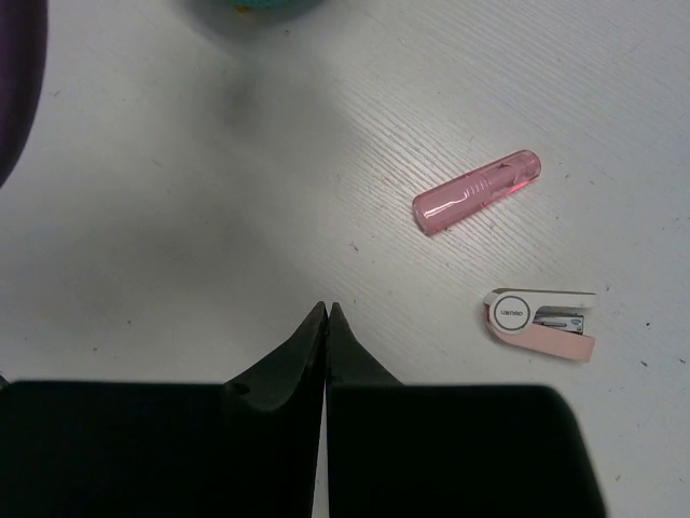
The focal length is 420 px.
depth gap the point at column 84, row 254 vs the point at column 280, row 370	9.1in.
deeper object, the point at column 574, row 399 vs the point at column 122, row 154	The point at column 122, row 154.
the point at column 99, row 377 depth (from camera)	12.4in.
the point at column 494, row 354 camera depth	10.9in.
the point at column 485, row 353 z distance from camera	10.9in.
